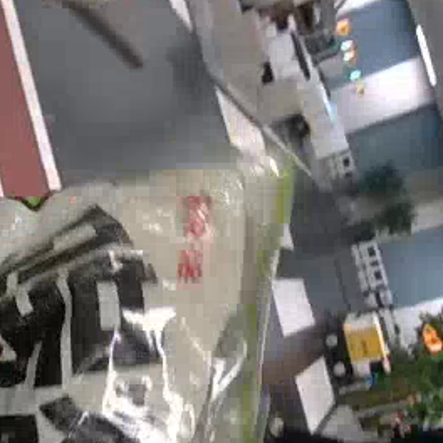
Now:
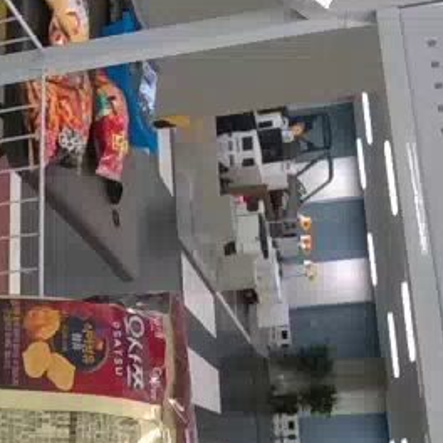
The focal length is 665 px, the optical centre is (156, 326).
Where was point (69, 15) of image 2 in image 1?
out of view
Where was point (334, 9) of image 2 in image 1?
out of view
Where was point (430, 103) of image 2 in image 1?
out of view
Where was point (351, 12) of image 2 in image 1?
out of view
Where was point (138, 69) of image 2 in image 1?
out of view
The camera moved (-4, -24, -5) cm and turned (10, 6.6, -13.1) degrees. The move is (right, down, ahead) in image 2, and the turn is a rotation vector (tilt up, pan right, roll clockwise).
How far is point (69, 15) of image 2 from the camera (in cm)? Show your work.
Match in image 1: out of view, so can't triangulate
Depth ~ 131.9 cm
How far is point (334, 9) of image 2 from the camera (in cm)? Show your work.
Match in image 1: out of view, so can't triangulate
Depth ~ 45.3 cm
